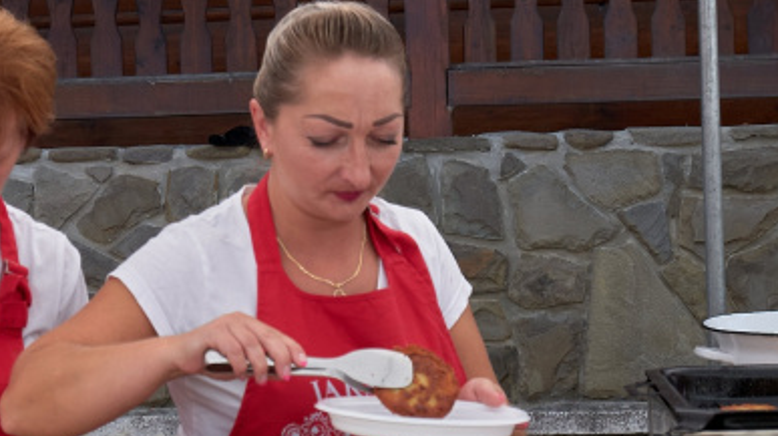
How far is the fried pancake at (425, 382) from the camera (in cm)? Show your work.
Endpoints: (398, 351), (460, 390)
Actual size ≈ 9.8 cm
Size in the image = sqrt((460 - 398)^2 + (390 - 351)^2) = 73 px
Focal length ≈ 1390 px
Distance from the camera = focal length * actual size / size in the image = 1390 * 9.8 / 73 = 186.6 cm
